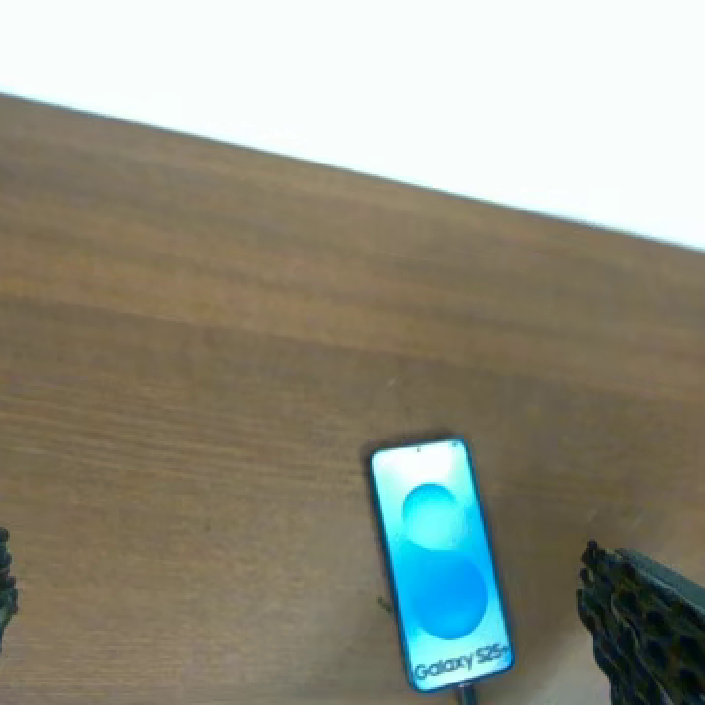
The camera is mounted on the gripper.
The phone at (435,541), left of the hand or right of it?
Right, judging by the image.
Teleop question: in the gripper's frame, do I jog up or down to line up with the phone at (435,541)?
Shift down.
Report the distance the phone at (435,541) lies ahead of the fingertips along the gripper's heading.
26.4 centimetres or so.
